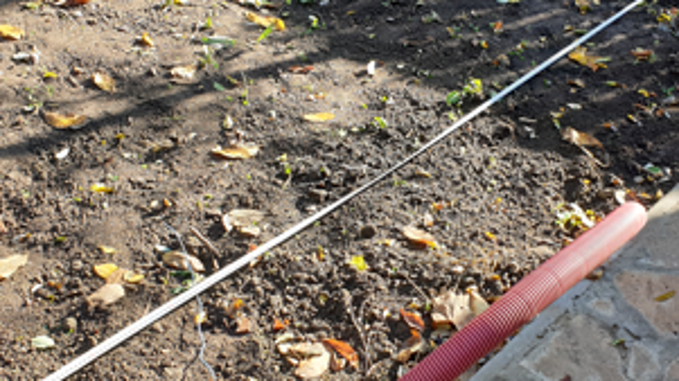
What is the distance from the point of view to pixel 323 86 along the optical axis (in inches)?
160

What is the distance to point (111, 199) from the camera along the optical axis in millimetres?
3327

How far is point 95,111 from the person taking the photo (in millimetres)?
3728

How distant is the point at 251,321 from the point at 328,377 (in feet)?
1.22

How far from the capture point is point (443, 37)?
14.8 feet

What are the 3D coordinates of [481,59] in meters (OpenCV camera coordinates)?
(0.80, -0.73, 4.36)

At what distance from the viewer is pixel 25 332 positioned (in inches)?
111

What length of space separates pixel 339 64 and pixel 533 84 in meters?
1.06

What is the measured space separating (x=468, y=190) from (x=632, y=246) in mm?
760

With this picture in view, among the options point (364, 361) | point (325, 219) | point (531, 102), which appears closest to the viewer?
point (364, 361)

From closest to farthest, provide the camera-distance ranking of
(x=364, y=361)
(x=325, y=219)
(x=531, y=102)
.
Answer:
1. (x=364, y=361)
2. (x=325, y=219)
3. (x=531, y=102)

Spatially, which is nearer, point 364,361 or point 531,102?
point 364,361

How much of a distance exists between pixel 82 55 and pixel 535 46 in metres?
2.48

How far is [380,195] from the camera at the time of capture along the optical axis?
3491 millimetres

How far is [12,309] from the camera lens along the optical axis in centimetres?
289

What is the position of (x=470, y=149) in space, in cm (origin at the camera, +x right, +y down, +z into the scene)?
(64, -20, 377)

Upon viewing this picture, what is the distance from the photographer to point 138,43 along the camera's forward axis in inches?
164

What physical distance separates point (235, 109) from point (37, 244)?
116cm

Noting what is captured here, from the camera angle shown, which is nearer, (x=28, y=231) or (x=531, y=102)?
(x=28, y=231)

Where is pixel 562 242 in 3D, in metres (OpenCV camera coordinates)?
(0.98, 0.23, 3.37)

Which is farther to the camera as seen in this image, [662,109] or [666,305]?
[662,109]

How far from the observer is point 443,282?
3.13m

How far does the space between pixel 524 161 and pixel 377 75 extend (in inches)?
36.9
